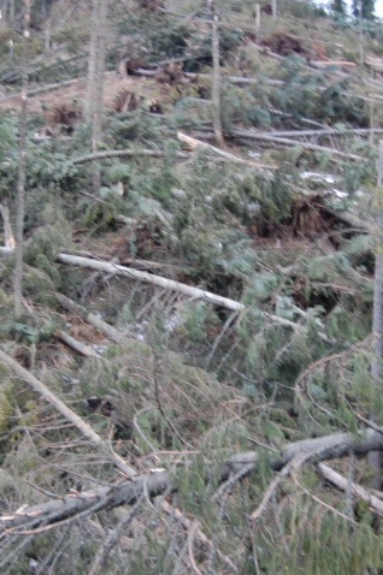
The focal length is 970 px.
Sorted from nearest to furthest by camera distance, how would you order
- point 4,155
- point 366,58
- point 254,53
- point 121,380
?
point 121,380
point 4,155
point 254,53
point 366,58

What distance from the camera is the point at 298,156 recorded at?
13368 millimetres

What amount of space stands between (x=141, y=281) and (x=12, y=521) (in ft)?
15.4

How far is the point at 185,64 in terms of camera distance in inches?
798

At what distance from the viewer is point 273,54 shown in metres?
21.1

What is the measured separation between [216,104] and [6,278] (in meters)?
5.92

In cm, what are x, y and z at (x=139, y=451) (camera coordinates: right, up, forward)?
(-37, -117, 691)

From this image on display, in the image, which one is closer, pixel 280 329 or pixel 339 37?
pixel 280 329

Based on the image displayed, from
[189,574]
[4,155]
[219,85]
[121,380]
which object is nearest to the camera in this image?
[189,574]

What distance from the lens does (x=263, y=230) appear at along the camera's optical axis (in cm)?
1145

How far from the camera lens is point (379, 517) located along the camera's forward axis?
202 inches

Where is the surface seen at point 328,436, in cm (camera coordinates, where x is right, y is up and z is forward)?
(77, -84, 552)

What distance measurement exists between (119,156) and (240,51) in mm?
8318

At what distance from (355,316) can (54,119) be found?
826 centimetres

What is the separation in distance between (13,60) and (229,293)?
43.2 feet

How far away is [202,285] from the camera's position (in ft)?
33.6

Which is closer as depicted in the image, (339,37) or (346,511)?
(346,511)

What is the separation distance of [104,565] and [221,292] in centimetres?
510

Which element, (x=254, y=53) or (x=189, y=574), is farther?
(x=254, y=53)

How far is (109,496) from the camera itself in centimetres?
583

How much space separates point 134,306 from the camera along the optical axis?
10314mm

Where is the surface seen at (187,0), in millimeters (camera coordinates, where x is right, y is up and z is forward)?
(-98, 7928, 26668)

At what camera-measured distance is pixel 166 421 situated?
7.04 meters
